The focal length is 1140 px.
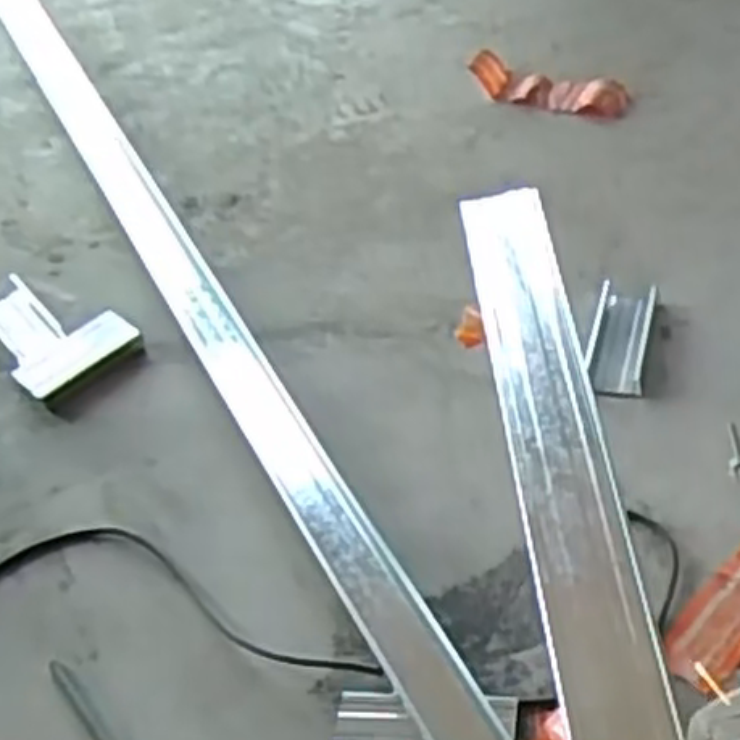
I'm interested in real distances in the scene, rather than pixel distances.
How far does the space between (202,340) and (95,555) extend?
233 mm

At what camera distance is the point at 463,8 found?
1.375 m

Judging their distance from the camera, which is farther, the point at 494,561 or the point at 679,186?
the point at 679,186

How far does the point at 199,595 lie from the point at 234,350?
0.251 meters

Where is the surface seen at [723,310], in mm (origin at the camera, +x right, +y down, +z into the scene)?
(310, -52, 988)

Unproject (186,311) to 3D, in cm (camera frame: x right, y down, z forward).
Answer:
(-16.3, -5.0, 105.8)

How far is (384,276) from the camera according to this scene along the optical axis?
1.069 m

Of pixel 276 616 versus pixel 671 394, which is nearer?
pixel 276 616

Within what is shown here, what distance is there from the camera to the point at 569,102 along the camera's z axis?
122.5 cm

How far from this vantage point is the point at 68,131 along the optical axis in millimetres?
1293

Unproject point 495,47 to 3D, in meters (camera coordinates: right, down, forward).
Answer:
(0.141, -0.352, 1.295)

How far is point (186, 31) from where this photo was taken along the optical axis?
1423 millimetres

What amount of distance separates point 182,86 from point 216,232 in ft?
0.897

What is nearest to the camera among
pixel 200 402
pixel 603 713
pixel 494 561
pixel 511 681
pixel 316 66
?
pixel 603 713

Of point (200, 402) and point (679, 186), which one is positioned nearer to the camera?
point (200, 402)

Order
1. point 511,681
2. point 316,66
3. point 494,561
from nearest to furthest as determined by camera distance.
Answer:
point 511,681, point 494,561, point 316,66

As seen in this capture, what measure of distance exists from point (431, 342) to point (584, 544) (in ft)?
1.469

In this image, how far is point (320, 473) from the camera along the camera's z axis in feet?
2.996

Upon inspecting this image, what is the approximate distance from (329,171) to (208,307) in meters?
0.228

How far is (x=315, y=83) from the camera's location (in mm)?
1311

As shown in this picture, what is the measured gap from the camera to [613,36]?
4.256 ft

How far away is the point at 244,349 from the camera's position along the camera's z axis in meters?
1.026

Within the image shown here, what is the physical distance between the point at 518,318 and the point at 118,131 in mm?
706
